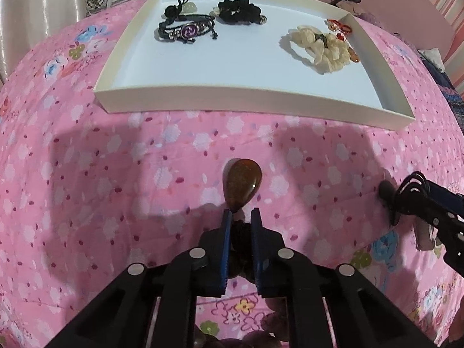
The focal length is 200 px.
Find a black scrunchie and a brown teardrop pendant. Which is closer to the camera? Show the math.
Black scrunchie: pixel (237, 9), depth ≈ 21.8 cm
Brown teardrop pendant: pixel (244, 174), depth ≈ 13.8 cm
Comparison: 13.8 < 21.8
Closer to the camera: brown teardrop pendant
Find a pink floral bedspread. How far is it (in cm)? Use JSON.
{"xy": [87, 192], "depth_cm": 12.3}
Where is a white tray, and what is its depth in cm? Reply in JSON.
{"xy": [250, 70], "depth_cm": 18.2}
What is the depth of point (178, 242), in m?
0.12
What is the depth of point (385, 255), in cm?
13.5
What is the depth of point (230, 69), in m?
0.18
